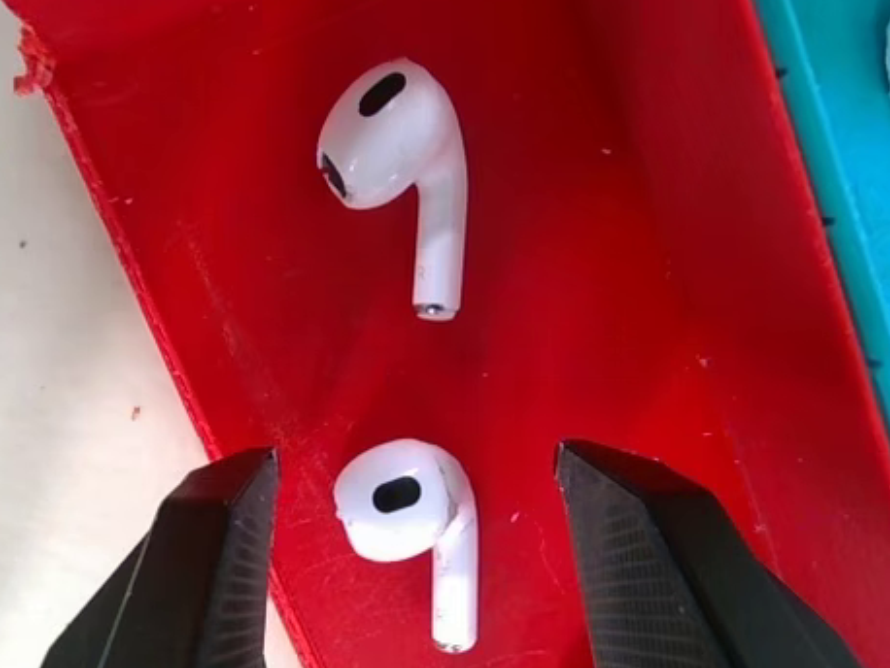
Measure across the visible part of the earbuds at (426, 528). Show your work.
Physical size ≈ 2.8 cm
Opposite edges: (361, 454), (477, 587)
Size in the image = √((477 − 361)² + (587 − 454)²) = 176 px
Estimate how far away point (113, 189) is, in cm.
11.3
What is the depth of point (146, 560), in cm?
7.0
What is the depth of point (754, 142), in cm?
8.8
